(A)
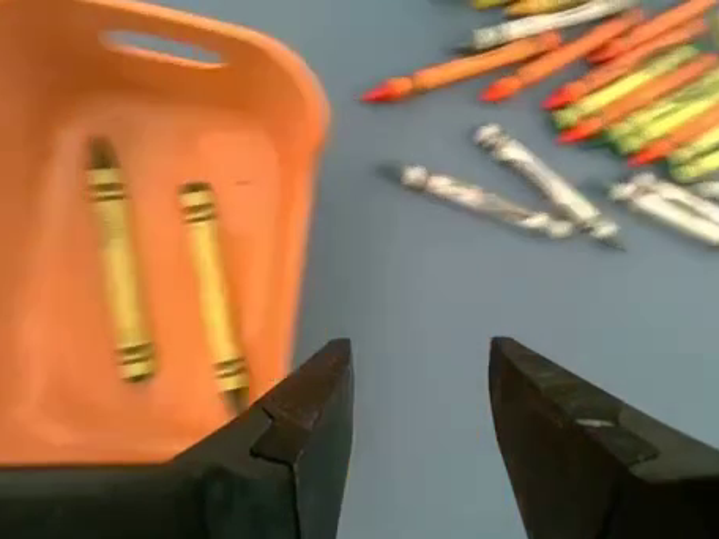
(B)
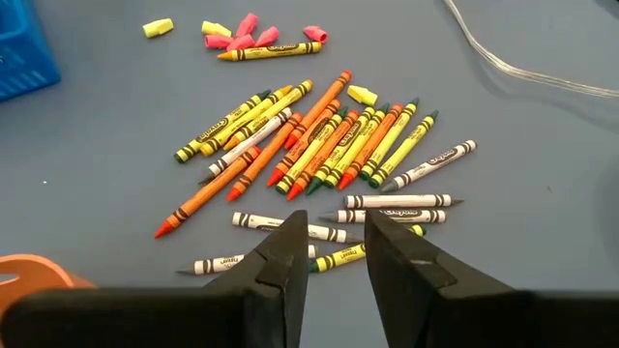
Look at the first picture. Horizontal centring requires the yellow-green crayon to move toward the right.
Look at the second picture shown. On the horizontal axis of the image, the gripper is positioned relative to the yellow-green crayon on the right.
